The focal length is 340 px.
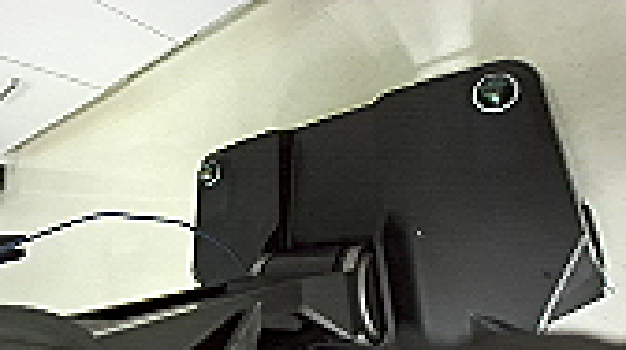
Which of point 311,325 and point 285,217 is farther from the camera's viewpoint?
point 285,217

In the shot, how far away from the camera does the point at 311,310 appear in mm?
353

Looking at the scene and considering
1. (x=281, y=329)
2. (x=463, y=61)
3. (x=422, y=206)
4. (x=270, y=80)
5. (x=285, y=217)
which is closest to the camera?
(x=281, y=329)

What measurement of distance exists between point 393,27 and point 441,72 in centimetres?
17.7

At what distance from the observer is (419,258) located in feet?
1.482

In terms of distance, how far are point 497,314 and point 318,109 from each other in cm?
65.3

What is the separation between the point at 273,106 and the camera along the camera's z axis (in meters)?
0.997

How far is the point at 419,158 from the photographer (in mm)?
480

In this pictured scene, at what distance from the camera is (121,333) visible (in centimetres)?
21.0

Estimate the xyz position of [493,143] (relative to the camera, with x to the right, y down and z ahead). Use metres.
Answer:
(0.237, -0.041, 0.439)

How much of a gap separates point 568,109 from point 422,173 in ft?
1.234

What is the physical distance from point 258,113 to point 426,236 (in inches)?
27.71

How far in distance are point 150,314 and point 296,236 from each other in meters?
0.359

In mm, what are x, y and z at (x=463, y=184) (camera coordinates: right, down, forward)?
(202, 13, 448)

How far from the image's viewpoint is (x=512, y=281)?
401mm

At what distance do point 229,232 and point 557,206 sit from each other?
52.8cm

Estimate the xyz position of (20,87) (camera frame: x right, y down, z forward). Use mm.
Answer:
(-972, -290, 1118)

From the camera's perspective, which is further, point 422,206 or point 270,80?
point 270,80

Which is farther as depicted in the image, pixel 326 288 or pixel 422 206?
pixel 422 206

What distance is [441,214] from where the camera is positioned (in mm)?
453

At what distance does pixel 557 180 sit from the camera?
0.399 metres

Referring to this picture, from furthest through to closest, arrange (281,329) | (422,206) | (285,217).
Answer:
(285,217), (422,206), (281,329)

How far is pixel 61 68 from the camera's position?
1046 millimetres
